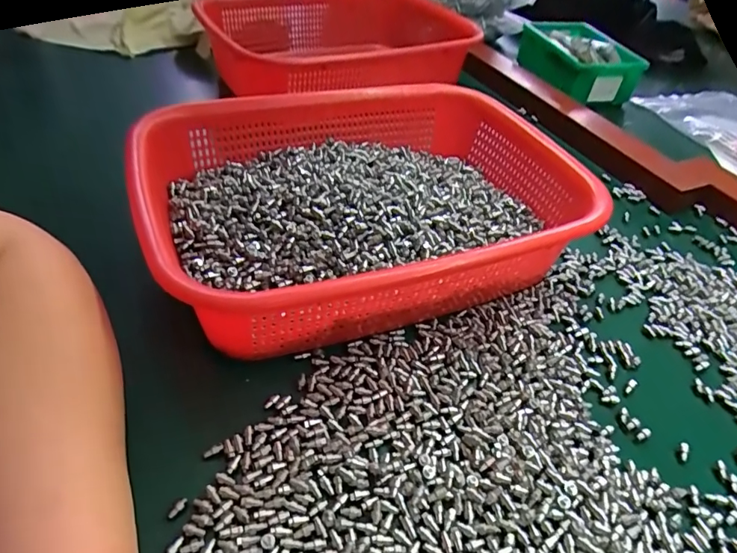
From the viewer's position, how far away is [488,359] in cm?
29.8

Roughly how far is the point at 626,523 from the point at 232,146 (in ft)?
1.129

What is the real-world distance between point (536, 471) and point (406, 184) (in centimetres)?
21.2

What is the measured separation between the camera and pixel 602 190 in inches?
12.36

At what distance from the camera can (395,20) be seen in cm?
74.1

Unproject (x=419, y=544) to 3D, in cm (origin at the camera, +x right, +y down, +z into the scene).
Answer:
(2.3, 12.0, 22.0)

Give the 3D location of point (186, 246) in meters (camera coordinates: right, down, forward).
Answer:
(-0.114, -0.018, 0.306)

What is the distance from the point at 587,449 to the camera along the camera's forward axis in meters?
0.261

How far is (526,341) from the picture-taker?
308 millimetres

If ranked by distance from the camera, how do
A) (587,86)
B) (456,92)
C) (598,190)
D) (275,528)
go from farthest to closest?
(587,86) > (456,92) > (598,190) > (275,528)

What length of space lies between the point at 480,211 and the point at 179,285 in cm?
23.6

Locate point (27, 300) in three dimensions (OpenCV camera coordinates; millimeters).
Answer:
(-154, 11, 222)

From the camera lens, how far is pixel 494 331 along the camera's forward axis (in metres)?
0.310

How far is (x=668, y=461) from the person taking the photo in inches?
10.40

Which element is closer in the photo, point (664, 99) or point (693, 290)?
point (693, 290)

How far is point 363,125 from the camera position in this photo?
1.341 feet

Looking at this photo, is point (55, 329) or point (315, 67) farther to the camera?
point (315, 67)

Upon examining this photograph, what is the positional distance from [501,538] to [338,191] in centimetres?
22.3

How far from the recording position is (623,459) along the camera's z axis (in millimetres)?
260

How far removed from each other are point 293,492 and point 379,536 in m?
0.044

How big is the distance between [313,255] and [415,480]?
13.9cm

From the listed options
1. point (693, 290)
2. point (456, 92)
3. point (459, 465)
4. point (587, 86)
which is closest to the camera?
point (459, 465)

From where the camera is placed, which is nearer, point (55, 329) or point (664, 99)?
point (55, 329)
